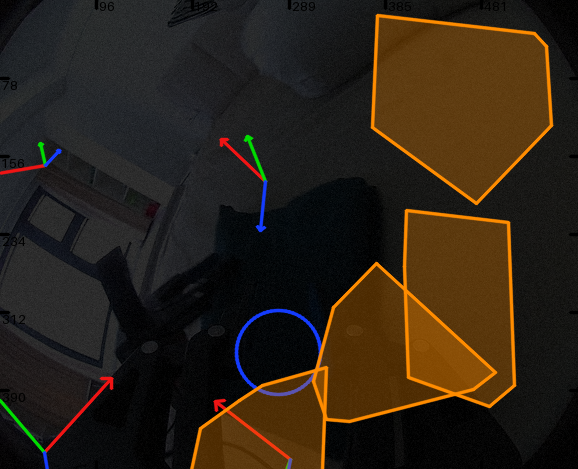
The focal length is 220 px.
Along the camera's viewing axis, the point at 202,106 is 152.9 cm out.
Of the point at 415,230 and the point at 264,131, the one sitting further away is the point at 264,131.
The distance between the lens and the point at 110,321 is 176.1 cm.
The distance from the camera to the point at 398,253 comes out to 16.7 cm.
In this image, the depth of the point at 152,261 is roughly 144.0 cm.
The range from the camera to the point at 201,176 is 91.6 cm.
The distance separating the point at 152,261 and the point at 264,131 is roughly 135.8 cm.
